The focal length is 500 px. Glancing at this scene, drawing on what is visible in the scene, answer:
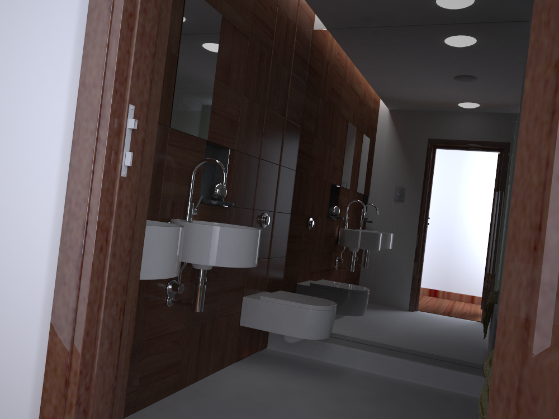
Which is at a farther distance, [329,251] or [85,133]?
[329,251]

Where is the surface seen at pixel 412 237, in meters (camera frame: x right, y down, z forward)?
(0.88, 0.18, 3.29)

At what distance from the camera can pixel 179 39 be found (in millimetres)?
2202

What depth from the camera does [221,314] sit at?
2829 millimetres

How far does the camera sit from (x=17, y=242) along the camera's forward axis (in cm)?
105

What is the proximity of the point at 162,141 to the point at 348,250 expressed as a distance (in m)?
1.72

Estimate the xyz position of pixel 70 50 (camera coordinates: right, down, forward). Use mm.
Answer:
(-429, -326, 1015)

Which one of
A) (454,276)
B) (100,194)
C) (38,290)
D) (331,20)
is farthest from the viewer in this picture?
(331,20)

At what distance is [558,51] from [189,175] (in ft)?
6.45

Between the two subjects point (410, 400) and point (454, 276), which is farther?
point (454, 276)

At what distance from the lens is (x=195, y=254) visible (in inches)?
80.9

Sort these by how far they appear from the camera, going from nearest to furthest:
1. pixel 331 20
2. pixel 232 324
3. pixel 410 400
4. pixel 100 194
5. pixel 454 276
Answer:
pixel 100 194, pixel 410 400, pixel 232 324, pixel 454 276, pixel 331 20

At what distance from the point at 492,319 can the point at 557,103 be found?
9.29 ft

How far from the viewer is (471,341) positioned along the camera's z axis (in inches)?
123

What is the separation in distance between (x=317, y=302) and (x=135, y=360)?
1220 mm

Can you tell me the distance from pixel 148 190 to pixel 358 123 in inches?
103

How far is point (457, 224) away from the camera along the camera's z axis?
10.4 feet

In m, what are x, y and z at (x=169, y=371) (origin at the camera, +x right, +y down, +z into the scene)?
(-0.53, 0.78, 2.40)

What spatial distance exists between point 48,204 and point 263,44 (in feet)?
7.21

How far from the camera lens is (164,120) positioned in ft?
7.08

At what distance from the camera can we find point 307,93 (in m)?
3.63

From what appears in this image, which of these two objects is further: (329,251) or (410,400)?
(329,251)

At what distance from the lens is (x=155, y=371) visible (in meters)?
2.29
